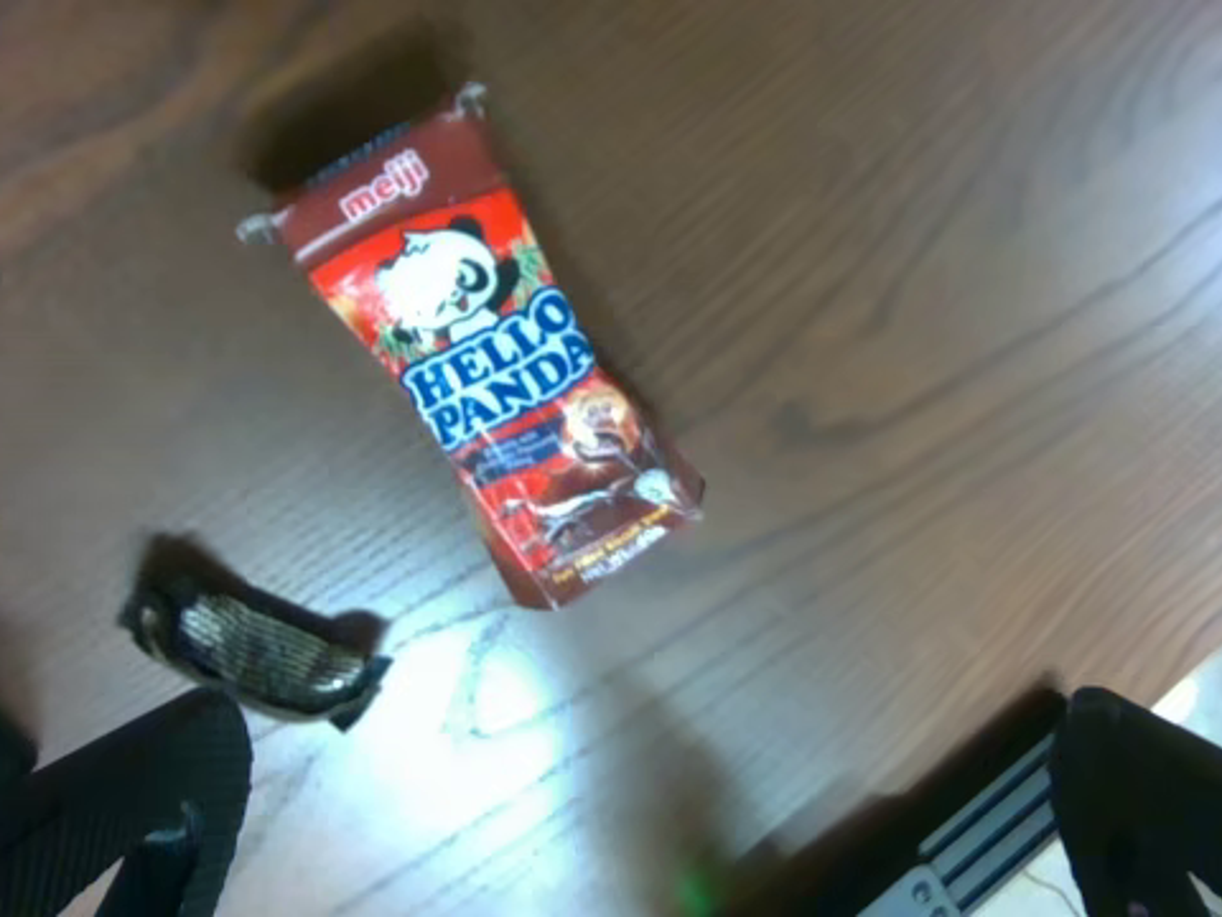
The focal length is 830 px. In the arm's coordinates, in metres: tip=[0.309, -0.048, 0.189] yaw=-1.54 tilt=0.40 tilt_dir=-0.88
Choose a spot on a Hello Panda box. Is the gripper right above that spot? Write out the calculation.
Hello Panda box: pixel (408, 238)
Spot straight below the gripper: (476, 478)
Offset right in the picture ≈ -0.017 m
Offset up in the picture ≈ 0.067 m
Picture right, in the arm's axes = (cos(yaw), sin(yaw)) = (cos(-1.54), sin(-1.54)) = (0.031, -1.000)
Picture up, in the arm's axes = (-sin(yaw), cos(yaw)) = (1.000, 0.031)
Move = offset right · picture right + offset up · picture up = -0.017 · (0.031, -1.000) + 0.067 · (1.000, 0.031) = (0.066, 0.019) m
Target = tip + move = (0.309, -0.048) + (0.066, 0.019) = (0.375, -0.029) m
Distance to move = √(0.066² + 0.019²) = 0.069 m
Lined up (within 0.02 m)? 0.069 ≥ 0.02, so no
